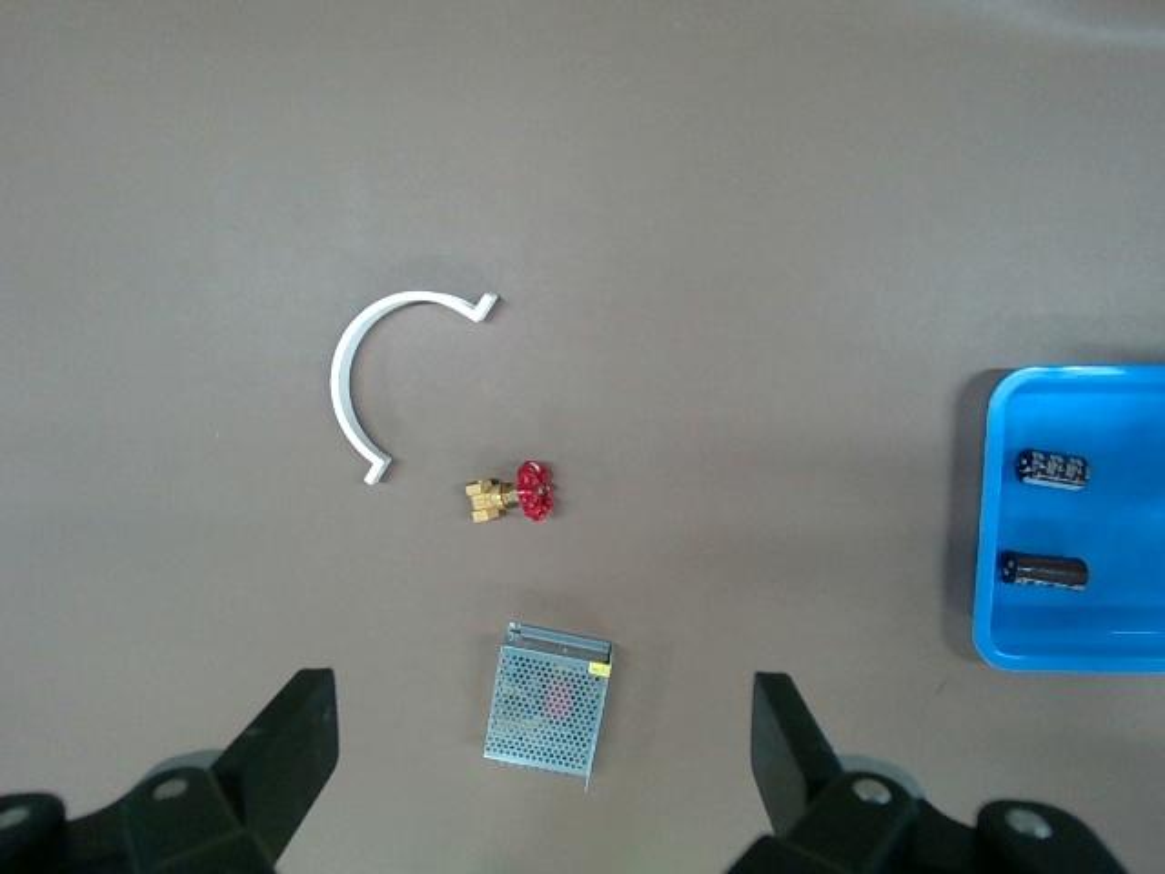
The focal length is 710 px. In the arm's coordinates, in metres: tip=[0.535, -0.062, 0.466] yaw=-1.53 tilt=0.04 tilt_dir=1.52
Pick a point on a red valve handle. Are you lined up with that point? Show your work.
Red valve handle: pixel (536, 487)
Where the gripper would land: (601, 469)
Gap right in the picture ≈ -0.054 m
Gap up in the picture ≈ -0.010 m
Picture right, in the arm's axes = (cos(yaw), sin(yaw)) = (cos(-1.53), sin(-1.53)) = (0.041, -0.999)
Picture up, in the arm's axes = (-sin(yaw), cos(yaw)) = (0.999, 0.041)
Move = gap right · picture right + gap up · picture up = -0.054 · (0.041, -0.999) + (-0.010) · (0.999, 0.041) = (-0.012, 0.054) m
Target = tip + move = (0.535, -0.062) + (-0.012, 0.054) = (0.523, -0.008) m
Distance to move = √((-0.012)² + 0.054²) = 0.055 m
Lined up (within 0.02 m)? 0.055 ≥ 0.02, so no
